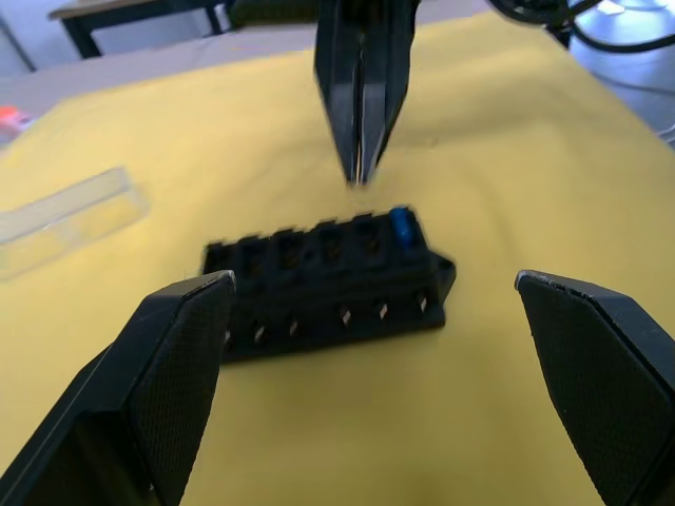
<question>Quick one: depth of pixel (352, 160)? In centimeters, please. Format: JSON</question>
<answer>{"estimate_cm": 14.6}</answer>
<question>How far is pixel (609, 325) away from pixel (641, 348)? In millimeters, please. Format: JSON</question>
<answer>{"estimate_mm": 7}</answer>
